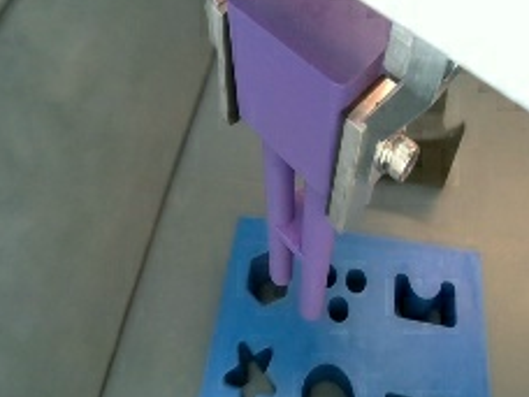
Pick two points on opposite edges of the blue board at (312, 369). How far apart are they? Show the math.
Real size ≈ 22.8 cm
Edges: (207, 369), (486, 369)
Apparent size = 486 - 207 = 279 px
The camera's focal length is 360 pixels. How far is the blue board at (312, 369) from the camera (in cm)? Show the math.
Distance = focal length * real size / apparent size = 360 * 22.8 / 279 = 29.4 cm
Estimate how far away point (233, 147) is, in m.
0.475
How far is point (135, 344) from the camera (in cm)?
38.7
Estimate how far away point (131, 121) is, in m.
0.437
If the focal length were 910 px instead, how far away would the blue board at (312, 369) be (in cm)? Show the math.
Distance = focal length * real size / apparent size = 910 * 22.8 / 279 = 74.4 cm
